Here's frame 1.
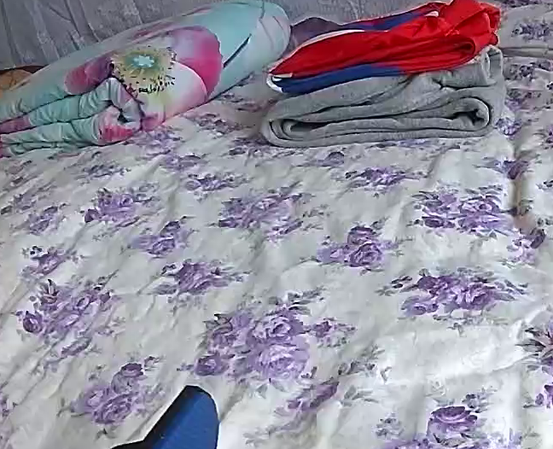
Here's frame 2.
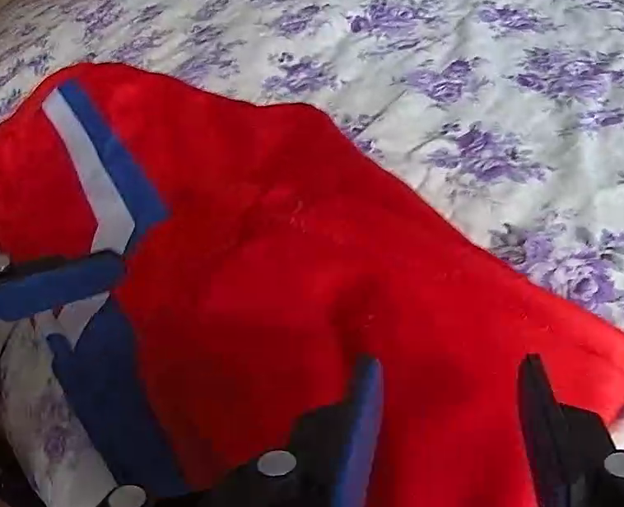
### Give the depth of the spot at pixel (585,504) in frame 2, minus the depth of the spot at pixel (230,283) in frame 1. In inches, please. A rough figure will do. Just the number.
-10

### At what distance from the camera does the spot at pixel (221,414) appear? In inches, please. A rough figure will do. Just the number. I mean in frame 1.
8

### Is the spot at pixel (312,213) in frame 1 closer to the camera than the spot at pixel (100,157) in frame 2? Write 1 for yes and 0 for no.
0

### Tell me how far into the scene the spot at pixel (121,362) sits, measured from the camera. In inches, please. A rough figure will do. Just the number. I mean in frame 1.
11

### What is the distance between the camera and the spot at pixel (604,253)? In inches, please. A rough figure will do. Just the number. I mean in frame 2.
7

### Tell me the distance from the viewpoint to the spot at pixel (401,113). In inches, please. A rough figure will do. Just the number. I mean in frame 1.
19

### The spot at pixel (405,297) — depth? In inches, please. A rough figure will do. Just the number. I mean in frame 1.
10

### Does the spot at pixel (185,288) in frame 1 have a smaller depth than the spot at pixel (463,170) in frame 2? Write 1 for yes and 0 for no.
0

